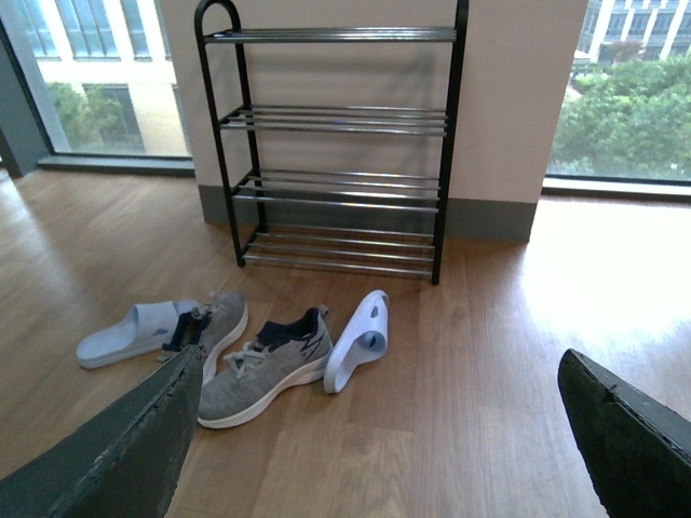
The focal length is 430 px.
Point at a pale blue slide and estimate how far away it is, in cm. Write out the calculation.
Location: (361, 344)
Endpoints: (342, 334), (381, 356)
Apparent size = √((381 - 342)² + (356 - 334)²) = 45 px
Real size ≈ 8.3 cm
Distance = focal length × real size / apparent size = 430 × 8.3 / 45 = 79.3 cm
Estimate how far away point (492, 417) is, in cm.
70.8
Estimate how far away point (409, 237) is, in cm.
119.0
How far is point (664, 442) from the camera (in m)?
0.070
